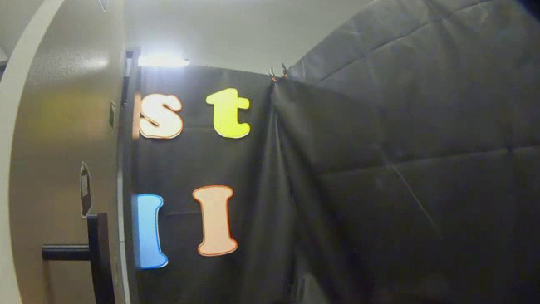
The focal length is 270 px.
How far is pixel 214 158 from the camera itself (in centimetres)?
106.8

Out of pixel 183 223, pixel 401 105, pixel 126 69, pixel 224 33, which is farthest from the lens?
pixel 224 33

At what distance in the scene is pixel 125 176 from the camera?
38.8 centimetres

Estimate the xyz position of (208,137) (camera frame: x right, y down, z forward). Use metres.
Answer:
(-0.253, -0.073, 1.088)

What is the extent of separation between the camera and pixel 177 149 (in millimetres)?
1003

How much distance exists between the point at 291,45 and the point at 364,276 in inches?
58.75

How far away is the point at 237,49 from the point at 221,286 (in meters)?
1.347

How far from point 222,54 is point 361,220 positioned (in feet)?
3.720

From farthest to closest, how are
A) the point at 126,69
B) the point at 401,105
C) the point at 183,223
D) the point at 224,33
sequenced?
the point at 224,33 → the point at 183,223 → the point at 401,105 → the point at 126,69

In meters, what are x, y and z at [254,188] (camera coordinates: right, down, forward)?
(-0.064, 0.172, 1.103)

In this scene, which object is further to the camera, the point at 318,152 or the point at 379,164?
the point at 318,152

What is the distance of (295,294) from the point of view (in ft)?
3.074

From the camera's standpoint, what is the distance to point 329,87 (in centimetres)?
93.5

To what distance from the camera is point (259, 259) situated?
0.989m

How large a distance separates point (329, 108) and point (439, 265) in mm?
661

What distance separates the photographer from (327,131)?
92.4 centimetres

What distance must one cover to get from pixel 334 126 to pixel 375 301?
0.641 m

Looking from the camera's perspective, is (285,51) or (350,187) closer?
(350,187)

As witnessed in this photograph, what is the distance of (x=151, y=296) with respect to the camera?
744 mm

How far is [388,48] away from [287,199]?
0.771 m

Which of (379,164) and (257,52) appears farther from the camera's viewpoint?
(257,52)

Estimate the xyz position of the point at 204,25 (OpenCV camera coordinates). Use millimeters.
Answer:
(-326, -883, 1394)

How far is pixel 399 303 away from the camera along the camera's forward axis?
55.4 centimetres
